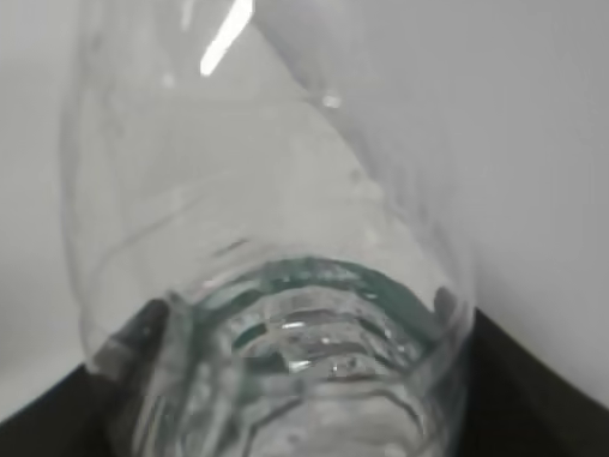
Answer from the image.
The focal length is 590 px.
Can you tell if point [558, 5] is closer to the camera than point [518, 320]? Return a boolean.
true
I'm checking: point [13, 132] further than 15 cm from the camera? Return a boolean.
true
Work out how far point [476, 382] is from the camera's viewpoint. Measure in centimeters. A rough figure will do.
9 cm
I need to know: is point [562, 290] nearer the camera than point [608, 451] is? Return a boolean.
false
